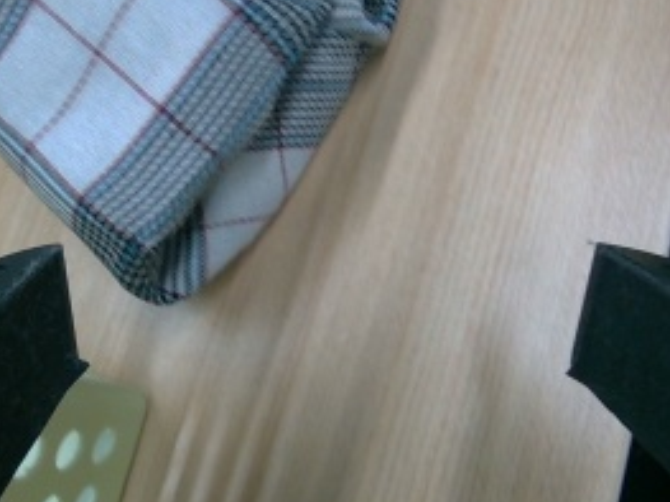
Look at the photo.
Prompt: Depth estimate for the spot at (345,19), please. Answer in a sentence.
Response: That's 15.2cm.

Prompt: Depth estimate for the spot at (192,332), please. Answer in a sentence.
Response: That's 16.4cm.

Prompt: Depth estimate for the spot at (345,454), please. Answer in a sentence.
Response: That's 14.8cm.

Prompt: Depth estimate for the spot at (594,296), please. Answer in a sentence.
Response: That's 9.4cm.

